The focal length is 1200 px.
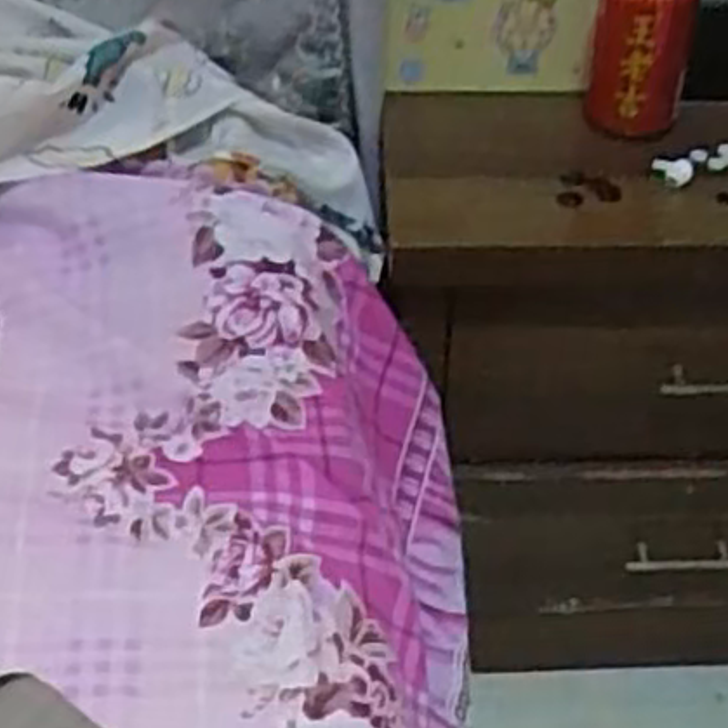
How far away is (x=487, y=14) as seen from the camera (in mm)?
810

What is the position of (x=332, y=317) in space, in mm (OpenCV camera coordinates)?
(-17, -26, 663)

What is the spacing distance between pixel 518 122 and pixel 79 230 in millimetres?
323

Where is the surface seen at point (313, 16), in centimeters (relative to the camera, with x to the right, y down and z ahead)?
(-3.3, -23.3, 81.8)

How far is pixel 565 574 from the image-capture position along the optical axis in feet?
3.024

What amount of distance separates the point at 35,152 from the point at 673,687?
2.246 feet

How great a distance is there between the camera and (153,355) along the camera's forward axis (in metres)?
0.633

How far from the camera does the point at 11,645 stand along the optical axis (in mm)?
519

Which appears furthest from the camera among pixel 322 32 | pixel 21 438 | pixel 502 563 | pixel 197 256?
pixel 502 563

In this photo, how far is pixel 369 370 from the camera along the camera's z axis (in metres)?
0.701

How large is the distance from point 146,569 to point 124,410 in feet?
0.310

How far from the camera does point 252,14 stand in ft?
2.666

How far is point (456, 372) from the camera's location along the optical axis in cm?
79.4

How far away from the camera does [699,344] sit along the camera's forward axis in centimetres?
77.7

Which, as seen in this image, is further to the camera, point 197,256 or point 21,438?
point 197,256

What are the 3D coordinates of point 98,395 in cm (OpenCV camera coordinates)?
(-13.5, 1.6, 61.8)

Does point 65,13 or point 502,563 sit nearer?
point 65,13

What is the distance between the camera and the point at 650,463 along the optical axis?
851 millimetres

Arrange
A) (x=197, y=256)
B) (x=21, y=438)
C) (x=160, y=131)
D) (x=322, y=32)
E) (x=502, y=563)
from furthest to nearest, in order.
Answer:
(x=502, y=563) > (x=322, y=32) > (x=160, y=131) > (x=197, y=256) > (x=21, y=438)

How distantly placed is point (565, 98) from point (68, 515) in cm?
47.2

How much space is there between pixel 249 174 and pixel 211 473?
22.9cm

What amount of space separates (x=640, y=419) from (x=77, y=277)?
0.388 meters
